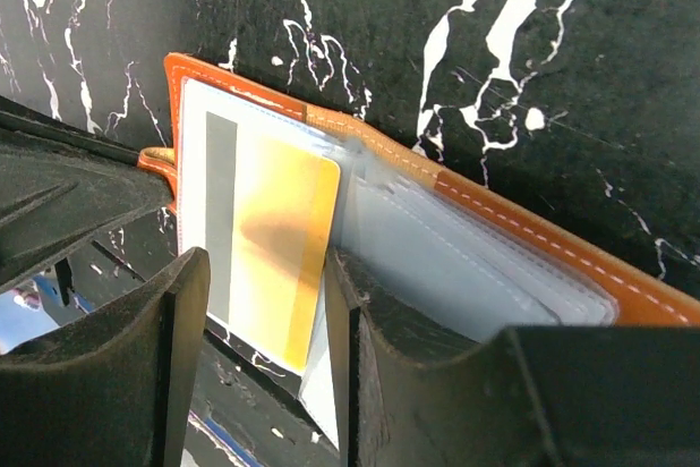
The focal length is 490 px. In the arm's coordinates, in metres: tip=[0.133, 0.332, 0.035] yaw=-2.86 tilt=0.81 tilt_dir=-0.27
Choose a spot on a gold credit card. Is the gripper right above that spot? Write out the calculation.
Gold credit card: pixel (279, 218)
Going straight down, the gripper lands at: (280, 247)
Error right in the picture: about -0.001 m
Error up in the picture: about 0.011 m
Picture right, in the arm's axes = (cos(yaw), sin(yaw)) = (cos(-2.86), sin(-2.86)) = (-0.961, -0.278)
Picture up, in the arm's axes = (-sin(yaw), cos(yaw)) = (0.278, -0.961)
Move = error right * picture right + error up * picture up = -0.001 * (-0.961, -0.278) + 0.011 * (0.278, -0.961) = (0.004, -0.010) m
New position = tip + move = (0.133, 0.332) + (0.004, -0.010) = (0.137, 0.322) m
Length of the move = sqrt(0.004^2 + (-0.010)^2) = 0.011 m
Lined up (within 0.02 m)? 0.011 < 0.02, so yes
